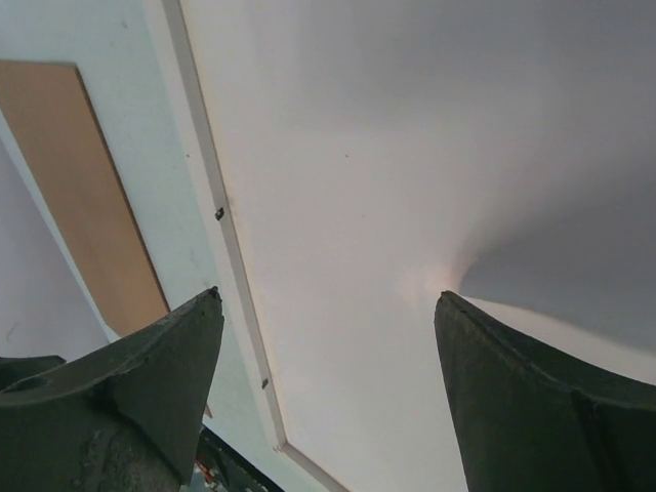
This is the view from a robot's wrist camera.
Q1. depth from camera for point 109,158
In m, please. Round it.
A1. 0.37 metres.

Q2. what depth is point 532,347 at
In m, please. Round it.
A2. 0.09 metres.

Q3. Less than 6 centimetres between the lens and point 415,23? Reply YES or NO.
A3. NO.

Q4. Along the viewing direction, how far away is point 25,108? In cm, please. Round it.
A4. 47 centimetres.

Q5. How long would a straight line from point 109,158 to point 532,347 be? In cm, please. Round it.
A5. 37 centimetres.

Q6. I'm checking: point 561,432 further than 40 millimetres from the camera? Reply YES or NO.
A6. YES.

